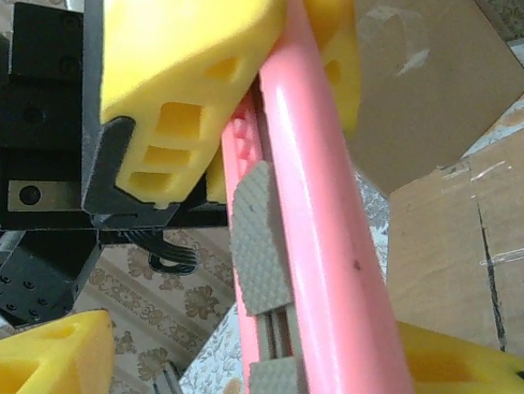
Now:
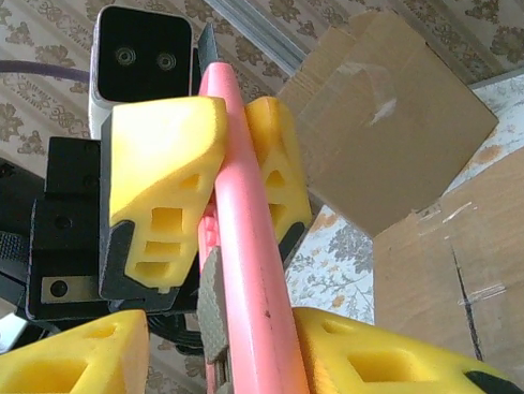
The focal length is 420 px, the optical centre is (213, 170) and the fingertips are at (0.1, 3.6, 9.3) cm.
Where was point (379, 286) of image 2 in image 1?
[394, 241]
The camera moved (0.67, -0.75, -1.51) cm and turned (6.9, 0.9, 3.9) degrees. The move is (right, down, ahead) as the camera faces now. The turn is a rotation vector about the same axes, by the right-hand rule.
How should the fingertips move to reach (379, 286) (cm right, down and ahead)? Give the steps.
Match in image 1: (394, 241)
Lens distortion: small
Without the rotation = (394, 241) rotated by (-6.9, -0.9, -3.9) degrees = (397, 281)
Shift in x = 397 - 379 = 18 px
Pixels from centre = 397 - 213 = 184 px
Depth = (focal length · move right - pixels from centre · move ahead) / shift = (420 · 0.67 - 184 · (-1.51)) / 18 = (281.4 - (-277.84)) / 18 = 559.24 / 18 = 31.1 cm
Right of the camera = (x - centre x) · depth / focal length = (379 - 213) · 31.1 / 420 = 12.3 cm
Down from the camera = (y - centre y) · depth / focal length = (286 - 170) · 31.1 / 420 = 8.6 cm
From the fingertips = (right, down, depth) - fingertips = (12.3, 8.6, 31.1) - (0.1, 3.6, 9.3) = (12.2, 5.0, 21.8) cm
Between the fingers? no
